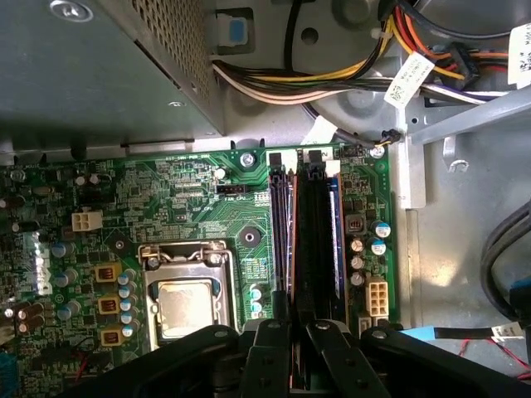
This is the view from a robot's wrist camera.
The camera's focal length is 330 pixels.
the white power connector located at column 375, row 295, width
Give it in cm. Format: JSON
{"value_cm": 1.2}
Distance of the processor located at column 184, row 309 from the lens (cm)? Format: JSON
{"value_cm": 18.4}
I'd like the real length of the white power connector located at column 375, row 295, please. Give it in cm. Format: JSON
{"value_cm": 2.1}
How far would I have to move to get from the green motherboard located at column 167, row 191 to the processor located at column 184, row 309 in a straight line (cm)? Format: JSON
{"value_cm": 6.8}
camera to the green motherboard located at column 167, row 191 distance pls
Give it in cm. Format: JSON
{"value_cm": 18.6}
